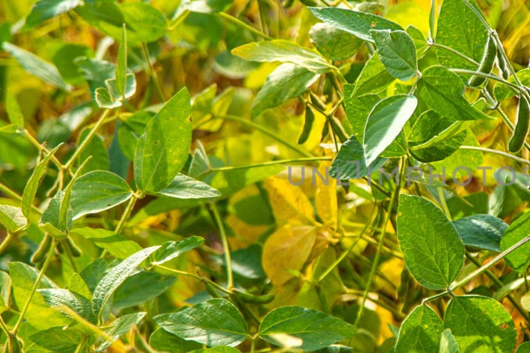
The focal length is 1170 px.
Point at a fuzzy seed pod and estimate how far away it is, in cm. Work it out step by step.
Pixel: (520, 126)
Edges: (514, 152), (524, 98)
Size in pixels = √((524 - 514)² + (152 - 98)²) = 55 px
Real size ≈ 4.6 cm
Depth = focal length × real size / size in pixels = 1170 × 4.6 / 55 = 97.9 cm
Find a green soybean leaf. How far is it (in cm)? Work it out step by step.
Pixel: (163, 144)
Edges: (146, 191), (186, 88)
Size in pixels = √((186 - 146)² + (191 - 88)²) = 110 px
Real size ≈ 10.3 cm
Depth = focal length × real size / size in pixels = 1170 × 10.3 / 110 = 109.6 cm
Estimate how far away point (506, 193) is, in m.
1.243
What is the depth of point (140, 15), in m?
1.369
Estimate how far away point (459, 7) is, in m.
1.017
